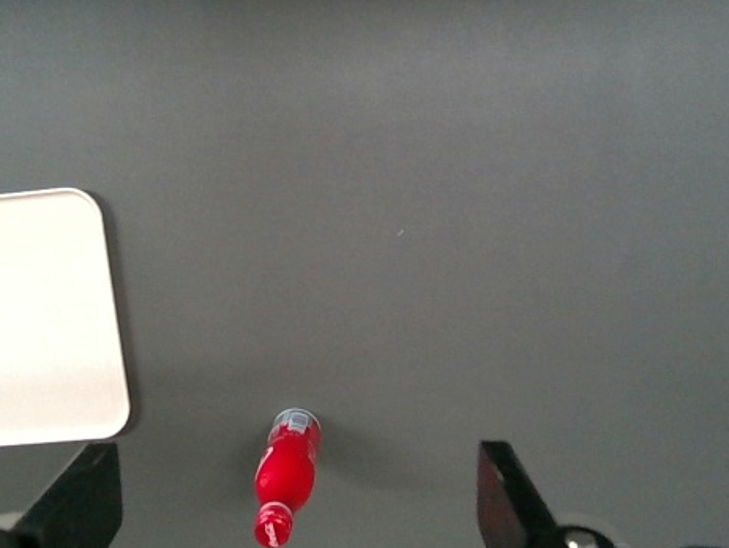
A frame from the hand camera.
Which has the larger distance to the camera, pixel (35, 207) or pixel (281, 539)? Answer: pixel (35, 207)
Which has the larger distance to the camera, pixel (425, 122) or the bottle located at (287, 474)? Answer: pixel (425, 122)
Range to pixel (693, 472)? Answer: around 676 mm
